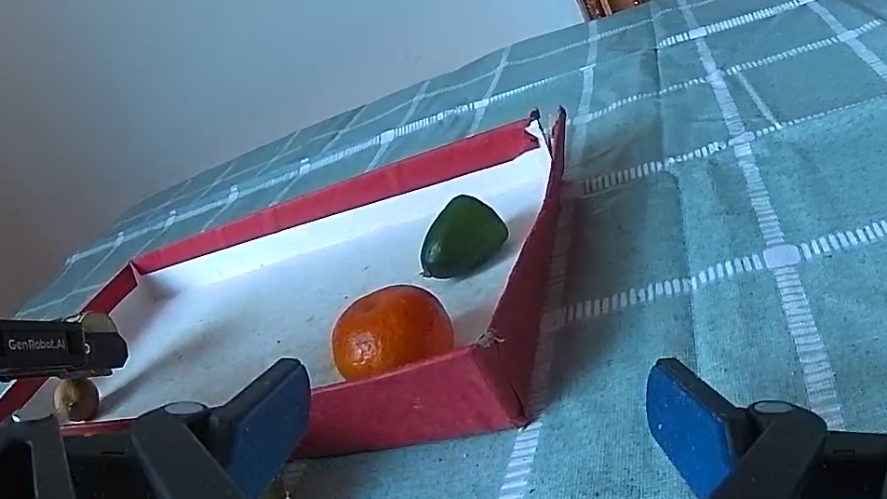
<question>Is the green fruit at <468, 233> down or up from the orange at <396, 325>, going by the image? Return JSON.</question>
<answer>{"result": "up"}</answer>
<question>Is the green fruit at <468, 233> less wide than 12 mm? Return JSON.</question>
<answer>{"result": false}</answer>
